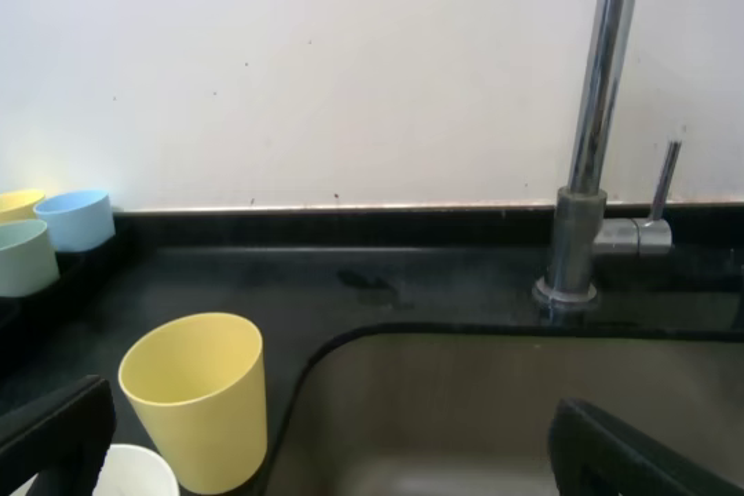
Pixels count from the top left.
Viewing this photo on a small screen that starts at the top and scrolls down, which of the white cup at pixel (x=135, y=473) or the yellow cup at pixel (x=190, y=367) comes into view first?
The yellow cup

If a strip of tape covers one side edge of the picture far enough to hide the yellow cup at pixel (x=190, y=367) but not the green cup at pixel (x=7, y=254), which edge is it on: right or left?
Right

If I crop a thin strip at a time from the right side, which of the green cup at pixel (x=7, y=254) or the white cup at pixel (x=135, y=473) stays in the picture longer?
The green cup

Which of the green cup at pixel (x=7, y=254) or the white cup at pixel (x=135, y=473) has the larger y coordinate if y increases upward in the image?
The green cup

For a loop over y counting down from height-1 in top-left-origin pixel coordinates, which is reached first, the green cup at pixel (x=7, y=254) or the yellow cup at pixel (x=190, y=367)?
The yellow cup

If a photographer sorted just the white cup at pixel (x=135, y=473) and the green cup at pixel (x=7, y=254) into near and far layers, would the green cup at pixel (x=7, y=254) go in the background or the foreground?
The background

